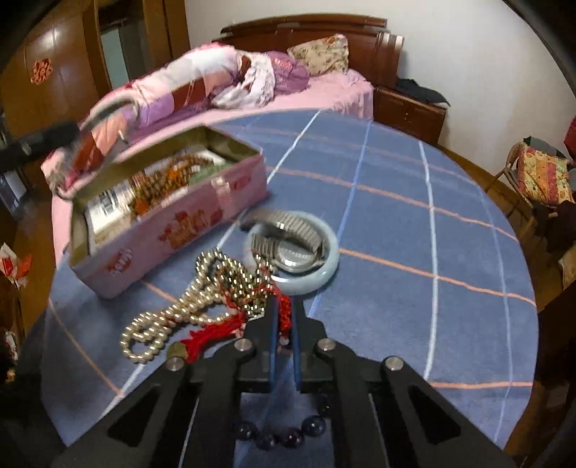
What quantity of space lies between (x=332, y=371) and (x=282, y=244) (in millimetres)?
114

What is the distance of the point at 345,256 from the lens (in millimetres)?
171

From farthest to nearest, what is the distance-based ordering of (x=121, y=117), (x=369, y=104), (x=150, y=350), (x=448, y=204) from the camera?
1. (x=369, y=104)
2. (x=121, y=117)
3. (x=448, y=204)
4. (x=150, y=350)

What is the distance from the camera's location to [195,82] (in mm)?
700

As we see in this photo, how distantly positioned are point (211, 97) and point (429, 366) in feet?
3.705

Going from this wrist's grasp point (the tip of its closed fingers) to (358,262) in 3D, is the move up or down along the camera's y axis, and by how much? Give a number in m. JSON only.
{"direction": "up", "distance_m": 0.024}

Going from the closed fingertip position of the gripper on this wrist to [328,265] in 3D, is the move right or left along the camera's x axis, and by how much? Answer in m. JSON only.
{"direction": "right", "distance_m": 0.032}

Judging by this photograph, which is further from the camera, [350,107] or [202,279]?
[350,107]

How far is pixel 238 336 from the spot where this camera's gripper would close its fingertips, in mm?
36

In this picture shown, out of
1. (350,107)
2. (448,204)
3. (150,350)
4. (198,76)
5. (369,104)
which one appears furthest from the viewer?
(369,104)

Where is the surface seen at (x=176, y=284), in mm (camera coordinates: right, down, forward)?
(-84, 31, 162)

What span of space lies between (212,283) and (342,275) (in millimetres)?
96

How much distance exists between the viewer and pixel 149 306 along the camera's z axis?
0.487 ft

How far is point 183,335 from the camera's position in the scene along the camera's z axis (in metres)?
0.135

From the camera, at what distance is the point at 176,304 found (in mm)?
138

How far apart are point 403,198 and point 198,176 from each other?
0.225 metres

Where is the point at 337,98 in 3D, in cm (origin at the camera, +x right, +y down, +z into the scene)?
(29.6, -77.4, 93.9)

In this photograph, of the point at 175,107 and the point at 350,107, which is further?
the point at 350,107

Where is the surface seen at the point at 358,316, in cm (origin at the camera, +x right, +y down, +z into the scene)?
(5.3, 4.8, 14.0)

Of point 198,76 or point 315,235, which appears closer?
point 315,235

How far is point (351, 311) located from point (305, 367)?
3.30 inches

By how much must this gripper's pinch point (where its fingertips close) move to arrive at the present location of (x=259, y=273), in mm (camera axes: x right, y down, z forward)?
(-15, -18, 17)

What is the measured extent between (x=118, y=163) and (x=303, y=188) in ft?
0.751

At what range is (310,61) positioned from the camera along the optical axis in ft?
3.799

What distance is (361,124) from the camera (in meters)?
0.313

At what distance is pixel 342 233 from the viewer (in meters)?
0.186

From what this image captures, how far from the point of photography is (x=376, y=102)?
1.220 metres
